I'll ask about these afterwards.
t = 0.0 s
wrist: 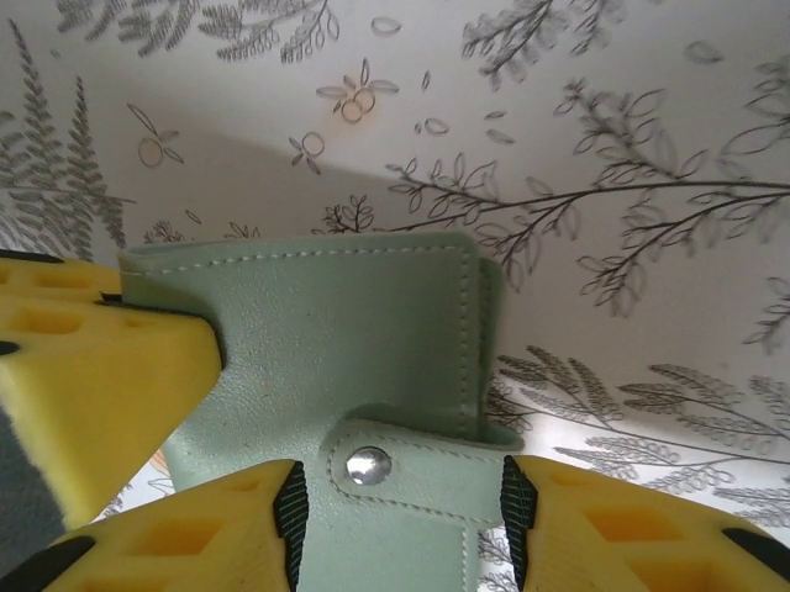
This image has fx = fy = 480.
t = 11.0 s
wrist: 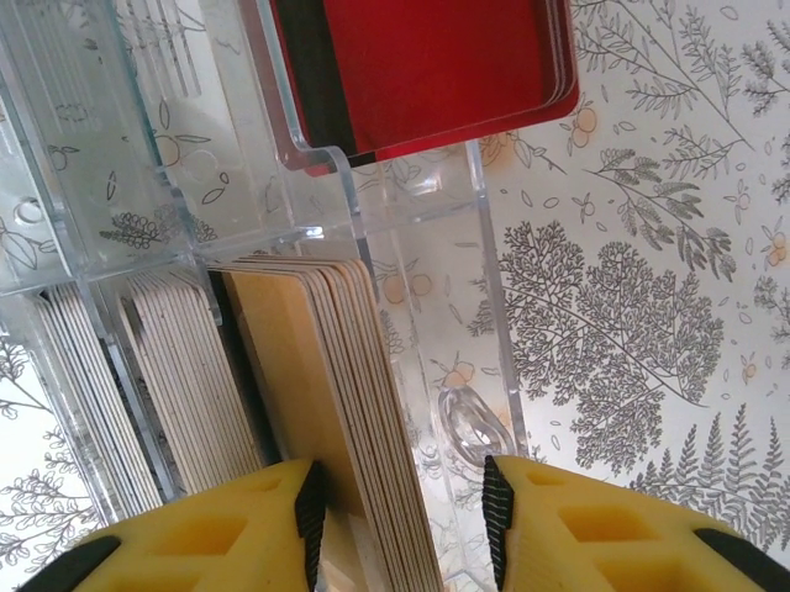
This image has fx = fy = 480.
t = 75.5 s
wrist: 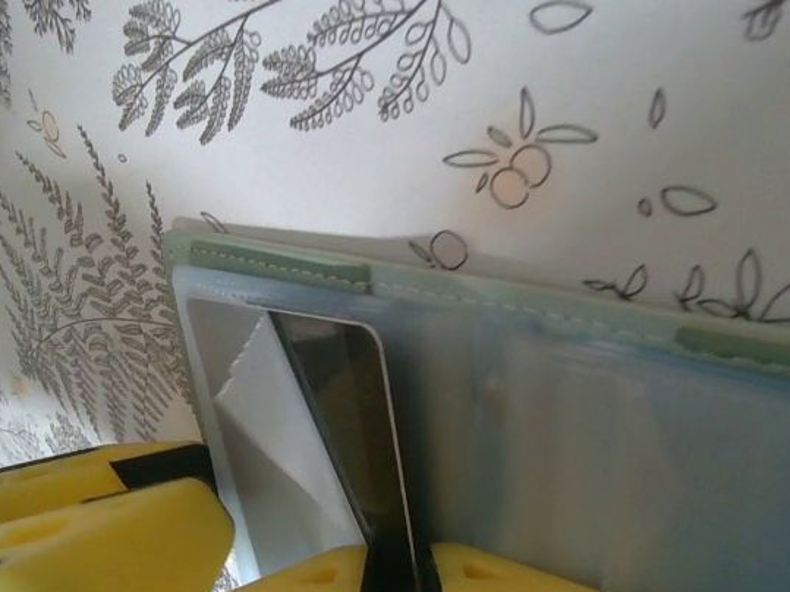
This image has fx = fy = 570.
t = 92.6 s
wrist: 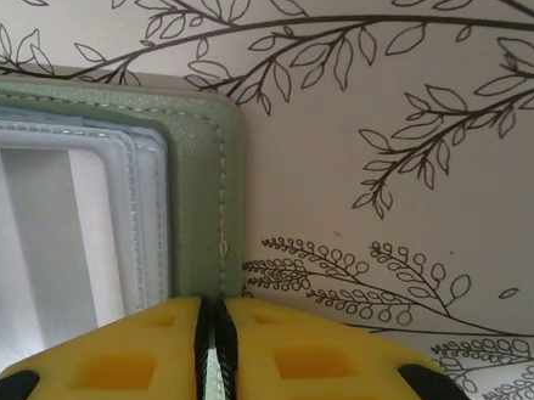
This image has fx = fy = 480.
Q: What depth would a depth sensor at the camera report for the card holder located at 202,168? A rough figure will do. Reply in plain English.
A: The camera's distance to the card holder located at 202,168 comes out to 8 cm.
